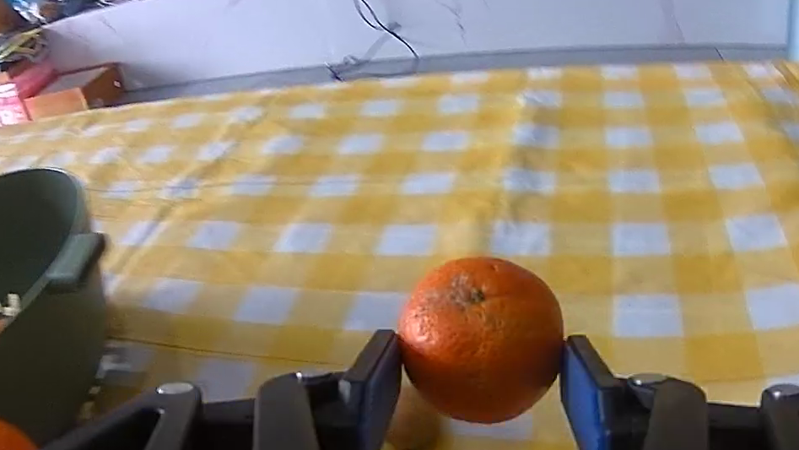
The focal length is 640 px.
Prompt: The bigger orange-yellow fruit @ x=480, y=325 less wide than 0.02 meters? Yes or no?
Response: no

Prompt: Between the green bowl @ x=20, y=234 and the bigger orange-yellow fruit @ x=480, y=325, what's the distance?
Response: Straight line: 0.327 meters.

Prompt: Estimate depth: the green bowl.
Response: Estimated at 0.307 meters.

